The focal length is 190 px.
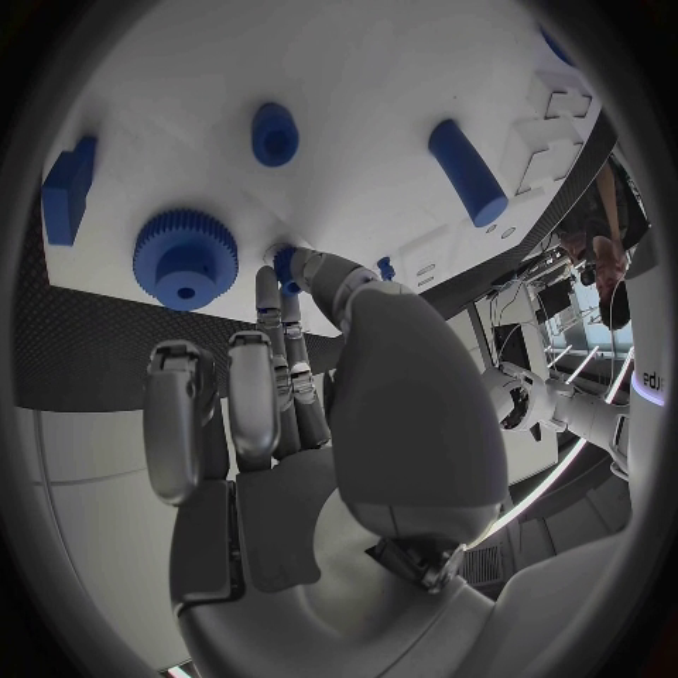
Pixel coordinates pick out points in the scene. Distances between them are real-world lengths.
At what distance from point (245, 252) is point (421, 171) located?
0.119m

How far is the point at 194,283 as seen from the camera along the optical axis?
0.275ft

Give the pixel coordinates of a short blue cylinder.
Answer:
(274, 134)

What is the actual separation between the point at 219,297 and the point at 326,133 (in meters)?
0.130

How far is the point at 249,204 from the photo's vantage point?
0.277ft

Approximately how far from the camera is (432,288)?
0.334m

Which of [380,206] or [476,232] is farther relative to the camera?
[476,232]

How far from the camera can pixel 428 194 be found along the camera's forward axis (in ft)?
0.364

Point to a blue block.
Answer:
(68, 188)

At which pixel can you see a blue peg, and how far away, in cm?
(466, 170), 6.3 cm

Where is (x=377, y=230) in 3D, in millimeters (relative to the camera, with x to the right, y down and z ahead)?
(35, -68, 139)

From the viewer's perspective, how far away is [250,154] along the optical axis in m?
0.062

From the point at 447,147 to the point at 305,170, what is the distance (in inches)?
2.78

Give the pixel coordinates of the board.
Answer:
(383,85)

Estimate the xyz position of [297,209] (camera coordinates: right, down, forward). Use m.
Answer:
(-0.021, -0.059, 0.100)

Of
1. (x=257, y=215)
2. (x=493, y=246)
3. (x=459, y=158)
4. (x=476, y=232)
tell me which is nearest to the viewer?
(x=459, y=158)

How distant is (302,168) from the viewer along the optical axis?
3.03 inches

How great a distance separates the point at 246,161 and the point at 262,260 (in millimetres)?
67

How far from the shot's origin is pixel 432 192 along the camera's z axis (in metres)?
0.110

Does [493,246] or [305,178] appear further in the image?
[493,246]

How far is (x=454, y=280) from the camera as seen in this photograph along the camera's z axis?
33.8cm

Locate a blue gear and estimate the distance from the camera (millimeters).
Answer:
(187,254), 75 millimeters
